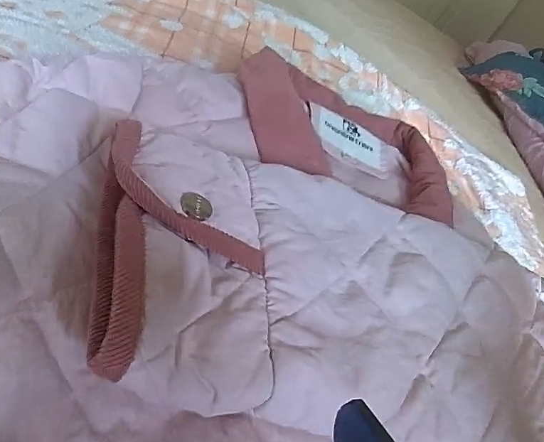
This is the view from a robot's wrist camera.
I wonder if the spot at pixel (x=159, y=389) is further away from the camera than the big pink puffy jacket at (x=27, y=232). Return JSON. Answer: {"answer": false}
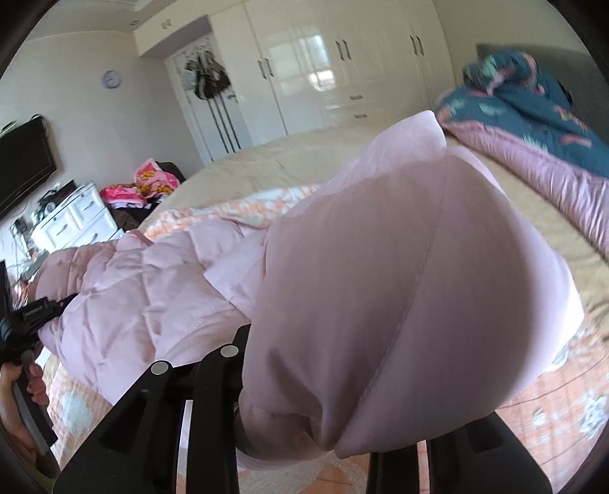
I wonder if the spot at pixel (x=182, y=76) is further away from the camera than the spot at pixel (x=318, y=59). Return JSON. Answer: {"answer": true}
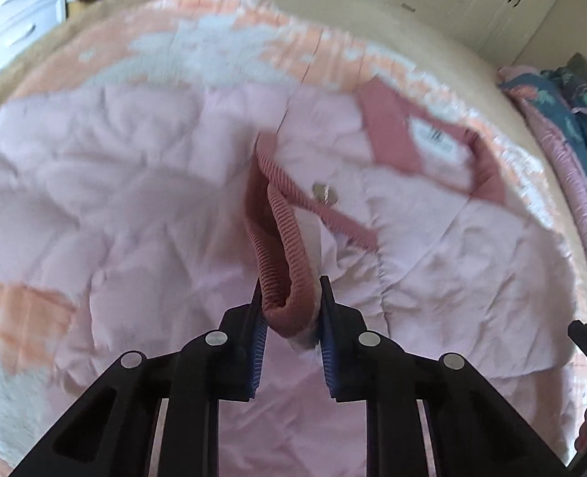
I wonder if the spot at pixel (x=274, y=379) is further away from the camera than the spot at pixel (x=457, y=309). Return JSON. Answer: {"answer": false}
